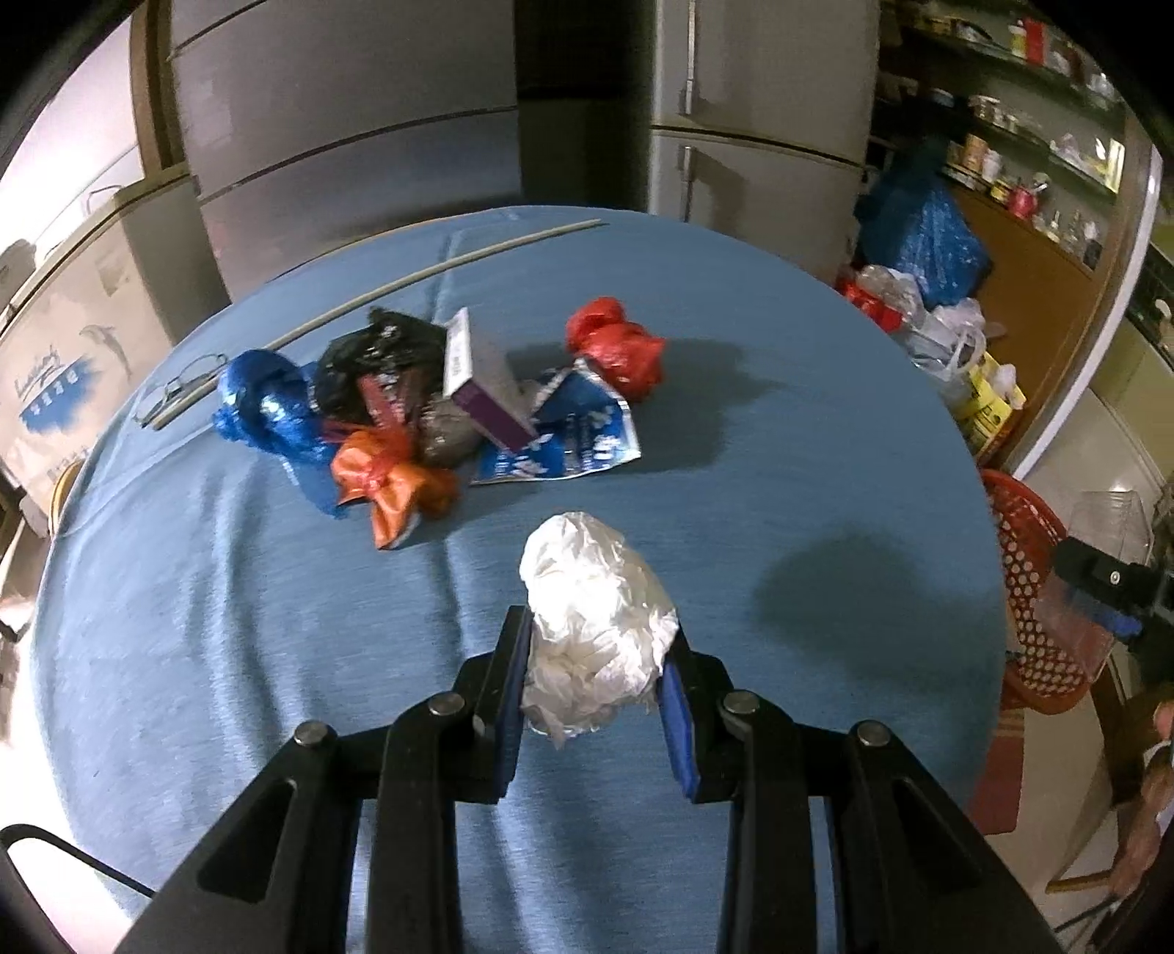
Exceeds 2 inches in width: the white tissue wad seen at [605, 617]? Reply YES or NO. NO
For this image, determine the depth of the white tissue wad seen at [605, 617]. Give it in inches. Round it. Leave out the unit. 4
